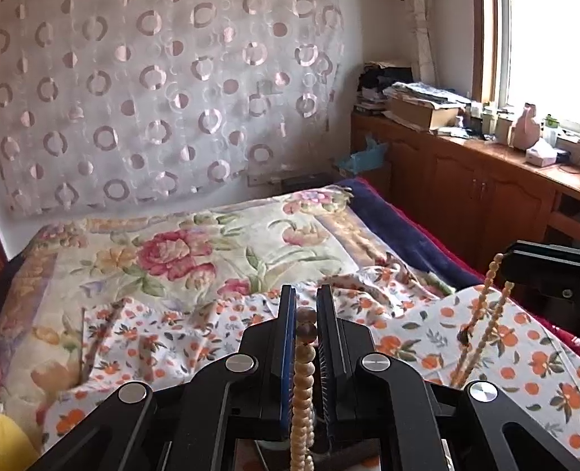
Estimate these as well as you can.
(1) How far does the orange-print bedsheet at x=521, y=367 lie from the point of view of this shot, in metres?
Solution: Approximately 0.36 metres.
